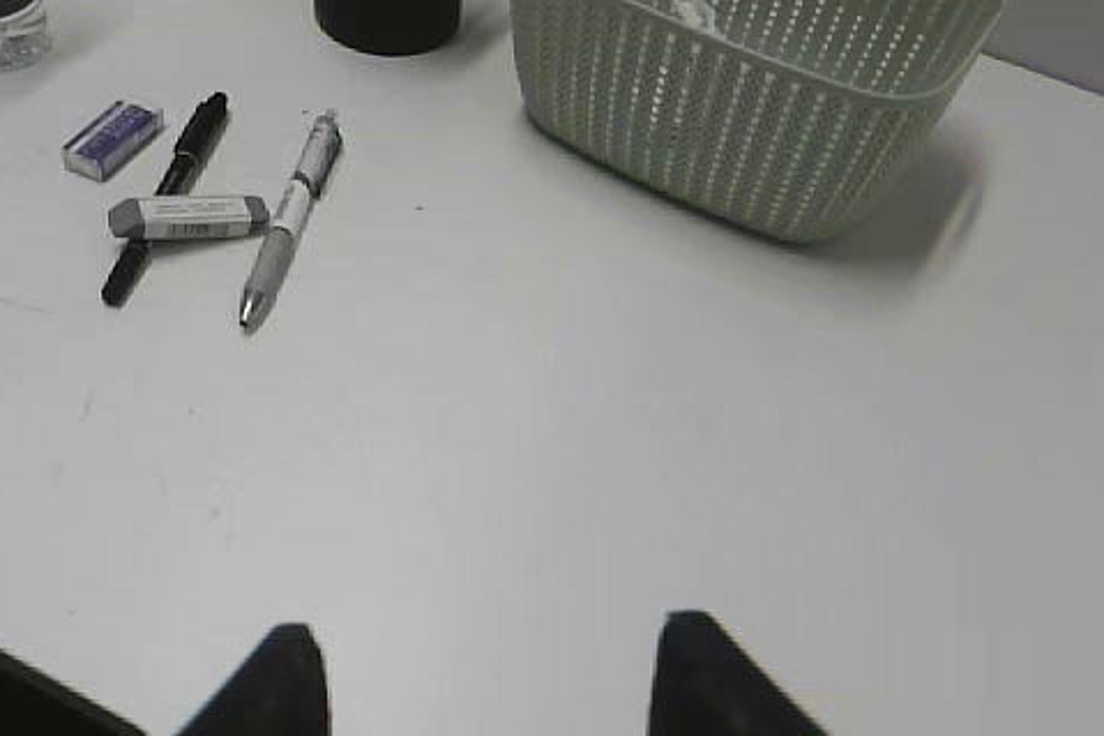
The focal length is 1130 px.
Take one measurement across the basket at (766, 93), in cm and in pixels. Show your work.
True size ≈ 18.8 cm
Edges: (526, 101), (948, 101)
Size in the image = 948 - 526 = 422 px
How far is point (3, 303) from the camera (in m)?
0.45
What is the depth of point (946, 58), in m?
0.53
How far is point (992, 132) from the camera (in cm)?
58.7
